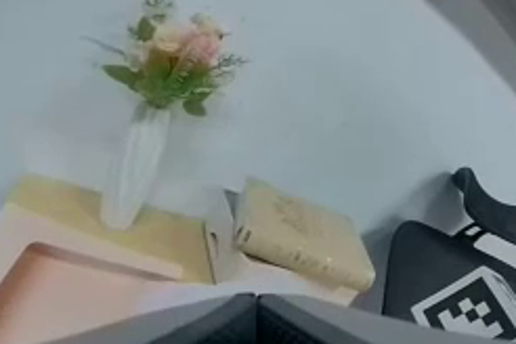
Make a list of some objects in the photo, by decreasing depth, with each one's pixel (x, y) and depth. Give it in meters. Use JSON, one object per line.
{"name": "beige book", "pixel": [179, 240], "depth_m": 0.538}
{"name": "beige book", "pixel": [275, 227], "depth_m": 0.454}
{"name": "white vase", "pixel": [135, 168], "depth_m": 0.439}

